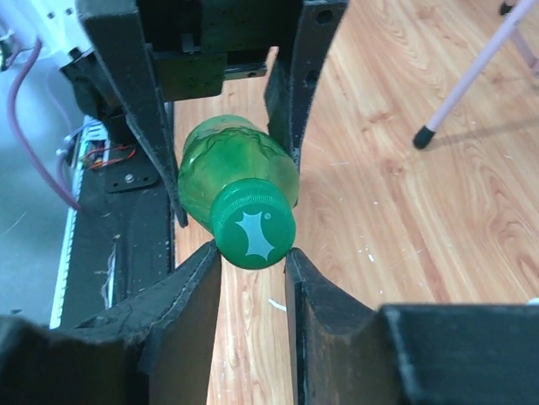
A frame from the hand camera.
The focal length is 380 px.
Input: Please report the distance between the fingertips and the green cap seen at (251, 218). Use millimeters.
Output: 24
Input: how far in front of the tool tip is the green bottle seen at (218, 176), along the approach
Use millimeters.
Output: 35
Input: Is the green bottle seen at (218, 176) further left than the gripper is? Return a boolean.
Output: true
